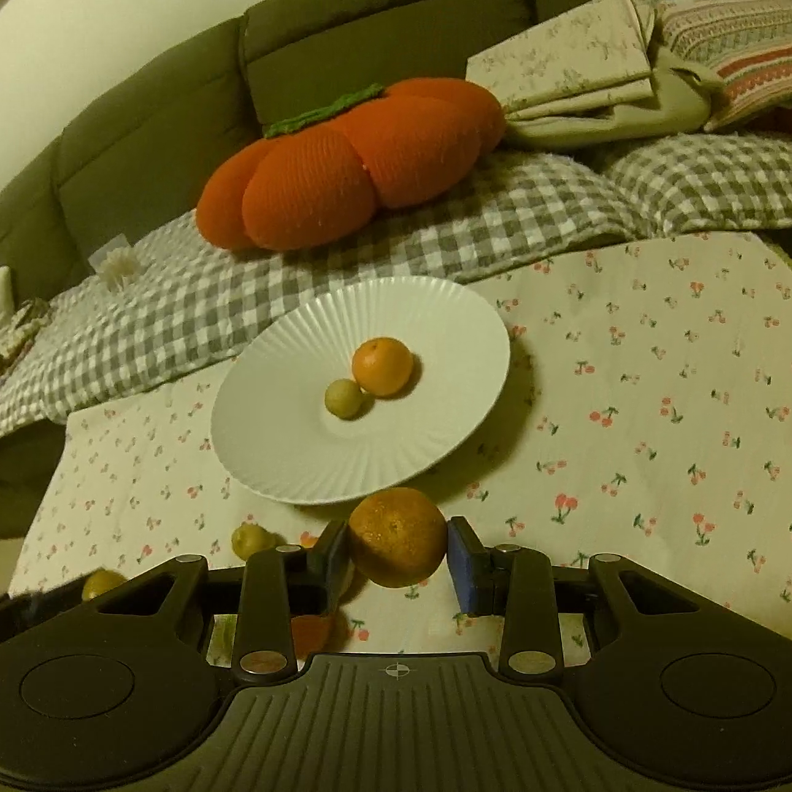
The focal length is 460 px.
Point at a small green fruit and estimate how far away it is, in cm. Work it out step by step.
Position in the image: (343, 398)
Endpoints: (329, 384), (359, 413)
Apparent span = sqrt((359 - 329)^2 + (413 - 384)^2) = 42 px
True span ≈ 2.8 cm
Distance = focal length * true span / apparent span = 460 * 2.8 / 42 = 30.7 cm
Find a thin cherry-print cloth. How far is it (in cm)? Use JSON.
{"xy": [675, 424], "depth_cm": 22.9}
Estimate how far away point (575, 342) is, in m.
0.300
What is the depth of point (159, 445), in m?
0.385
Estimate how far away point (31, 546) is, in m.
0.358
